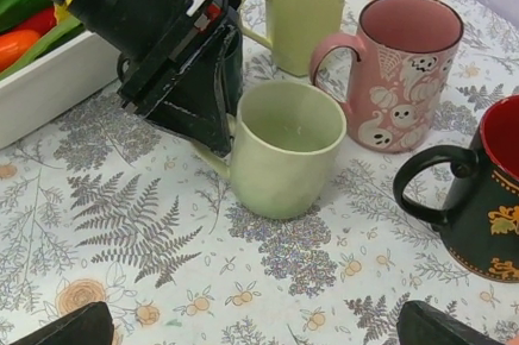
If one arm comes in from the left edge of the photo and another from the right, which arm is nearer to the pink textured mug, left or right?
=> right
Would the NumPy slice img[:, :img.shape[1] // 2] include the pink textured mug?
=> no
